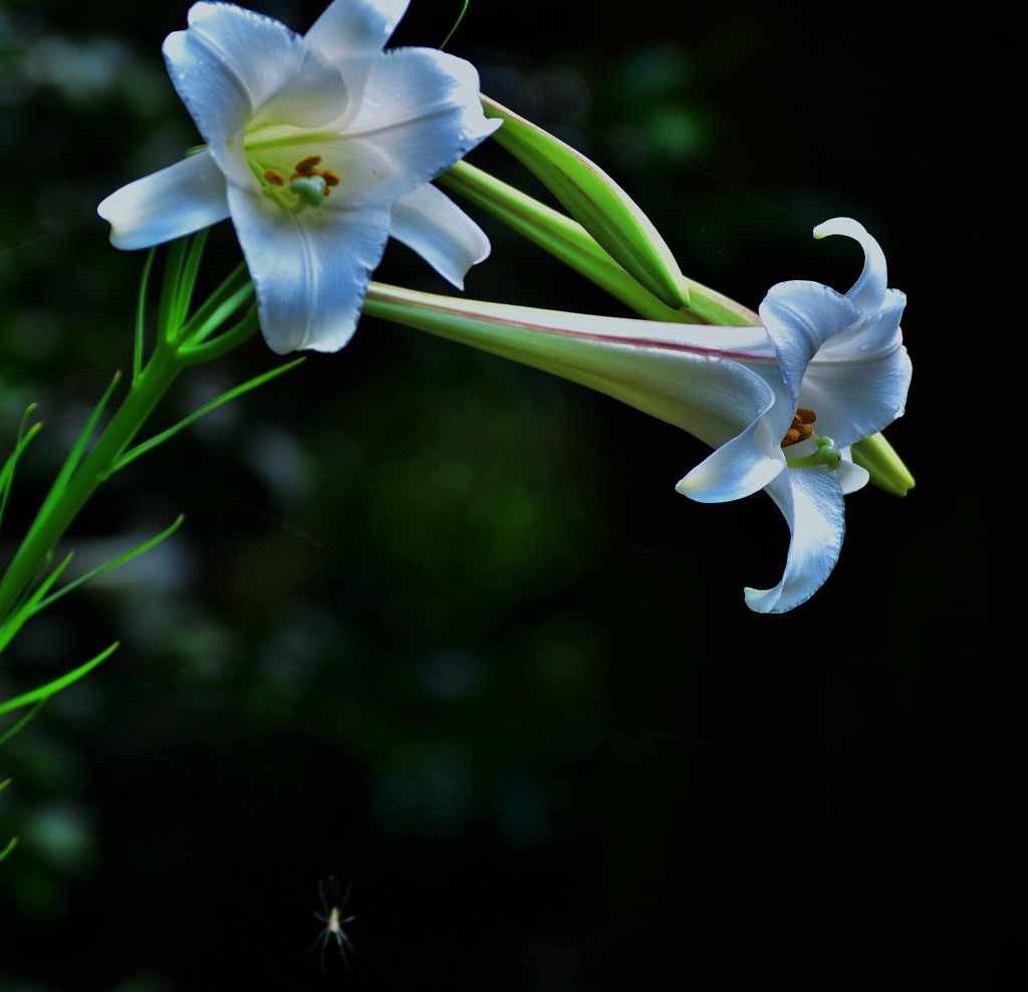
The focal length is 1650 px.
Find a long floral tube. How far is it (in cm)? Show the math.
Pixel: (727, 391)
Opposite edges: (369, 292), (887, 424)
Span in the image = sqrt((887 - 369)^2 + (424 - 292)^2) = 535 px
Physical span: about 14.8 cm
Distance = focal length * physical span / span in the image = 1650 * 14.8 / 535 = 45.6 cm
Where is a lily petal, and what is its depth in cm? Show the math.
Pixel: (408, 125)
Opposite edges: (345, 197), (467, 62)
Span in the image = sqrt((467 - 345)^2 + (197 - 62)^2) = 182 px
Physical span: about 4.5 cm
Distance = focal length * physical span / span in the image = 1650 * 4.5 / 182 = 40.8 cm
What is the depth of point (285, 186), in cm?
42.6
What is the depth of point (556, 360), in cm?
46.5
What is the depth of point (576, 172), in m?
0.45
